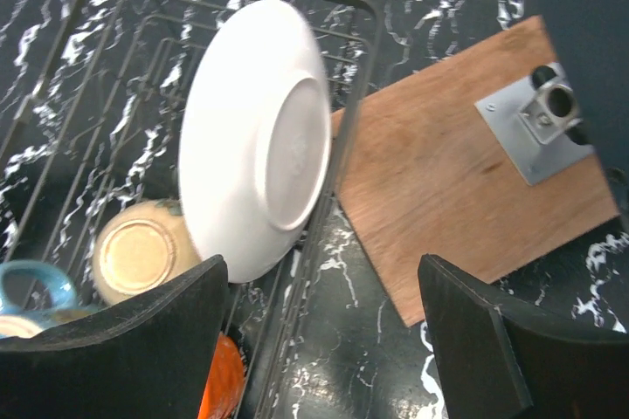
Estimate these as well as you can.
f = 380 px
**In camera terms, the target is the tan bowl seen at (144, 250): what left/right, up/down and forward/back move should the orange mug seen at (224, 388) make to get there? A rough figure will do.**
Left 3 inches, then up 4 inches, then forward 1 inch.

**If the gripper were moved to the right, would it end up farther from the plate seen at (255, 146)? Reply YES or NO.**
YES.

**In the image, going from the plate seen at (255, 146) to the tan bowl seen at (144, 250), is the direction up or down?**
Down.

